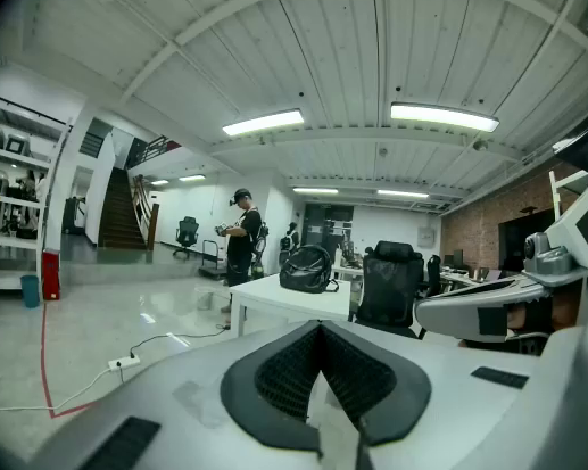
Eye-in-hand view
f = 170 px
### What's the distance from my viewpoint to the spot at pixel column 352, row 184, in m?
About 4.121m from the camera.

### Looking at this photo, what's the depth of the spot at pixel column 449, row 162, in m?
2.255m from the camera.

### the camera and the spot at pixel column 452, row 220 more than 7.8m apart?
no

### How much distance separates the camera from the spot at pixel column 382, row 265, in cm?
About 134.2cm.

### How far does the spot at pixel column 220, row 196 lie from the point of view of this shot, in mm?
Close to 4672mm.

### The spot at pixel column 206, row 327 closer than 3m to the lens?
yes

